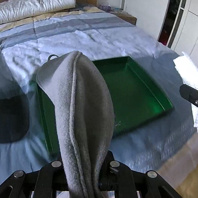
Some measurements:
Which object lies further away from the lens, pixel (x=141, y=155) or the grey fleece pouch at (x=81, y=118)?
pixel (x=141, y=155)
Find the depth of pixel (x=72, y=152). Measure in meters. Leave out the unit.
0.066
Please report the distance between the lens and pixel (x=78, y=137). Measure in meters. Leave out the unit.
0.072
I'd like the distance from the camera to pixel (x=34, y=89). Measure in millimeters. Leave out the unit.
300
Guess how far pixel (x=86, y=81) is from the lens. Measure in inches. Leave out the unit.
4.0
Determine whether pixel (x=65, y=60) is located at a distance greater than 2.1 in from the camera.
yep
